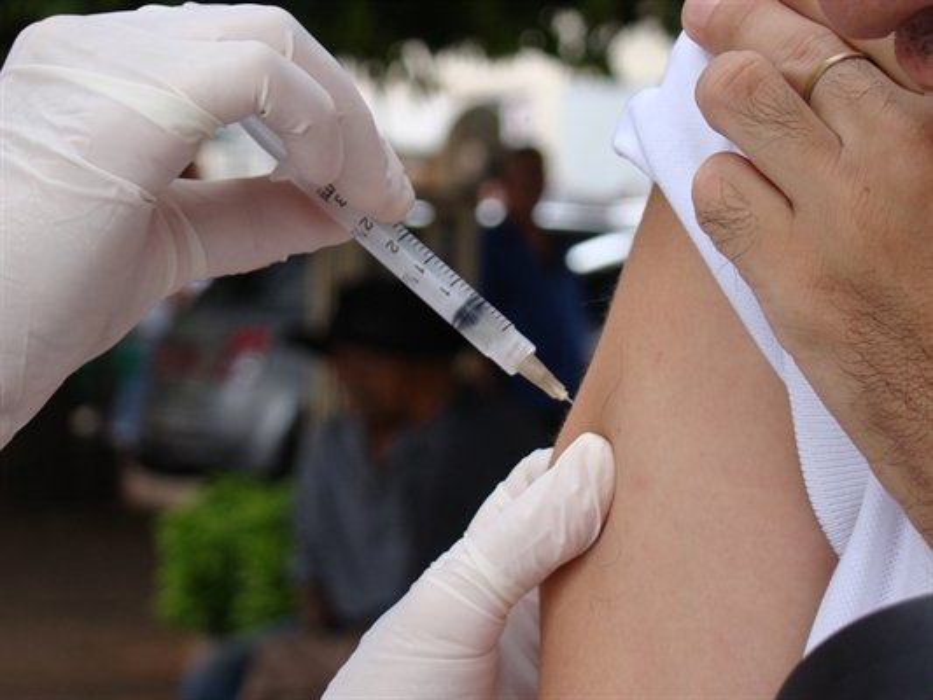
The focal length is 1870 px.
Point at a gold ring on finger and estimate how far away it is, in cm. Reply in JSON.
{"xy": [827, 67], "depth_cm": 53.0}
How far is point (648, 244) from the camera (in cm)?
57.1
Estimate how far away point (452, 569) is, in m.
0.581
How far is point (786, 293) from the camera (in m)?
0.525
